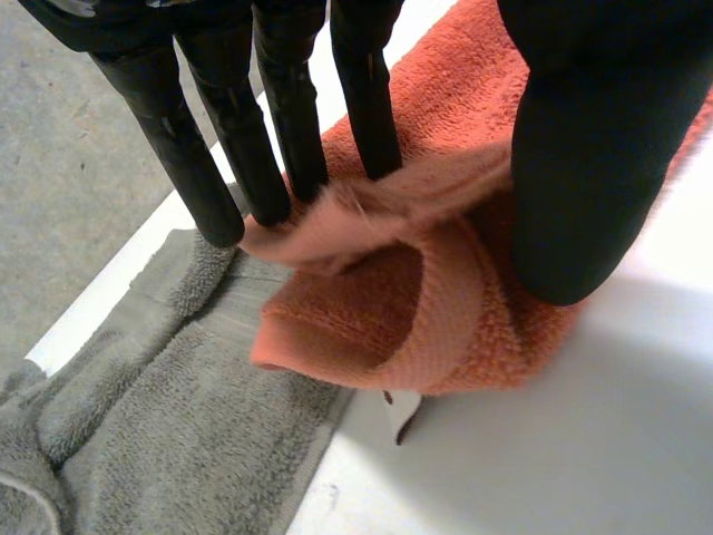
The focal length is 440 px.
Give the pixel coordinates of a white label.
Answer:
(403, 415)

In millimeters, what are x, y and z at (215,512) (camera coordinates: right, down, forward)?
(-48, 81, 146)

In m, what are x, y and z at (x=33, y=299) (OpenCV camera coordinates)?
(-0.415, 0.036, 0.555)

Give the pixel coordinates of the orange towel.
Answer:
(447, 323)

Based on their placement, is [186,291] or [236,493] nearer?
[236,493]

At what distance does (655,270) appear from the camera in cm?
12.0

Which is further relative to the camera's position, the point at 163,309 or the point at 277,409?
the point at 163,309

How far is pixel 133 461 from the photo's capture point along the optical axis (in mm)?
194

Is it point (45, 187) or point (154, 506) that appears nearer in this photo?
point (154, 506)

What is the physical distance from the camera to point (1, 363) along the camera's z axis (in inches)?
21.61

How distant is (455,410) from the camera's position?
0.124m

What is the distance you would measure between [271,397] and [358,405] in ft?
0.139

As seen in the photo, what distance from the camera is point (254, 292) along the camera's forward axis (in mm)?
227

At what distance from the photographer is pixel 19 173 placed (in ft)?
1.713

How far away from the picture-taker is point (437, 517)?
0.353 ft

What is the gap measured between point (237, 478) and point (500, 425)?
9.2cm

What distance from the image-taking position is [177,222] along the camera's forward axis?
49.4cm
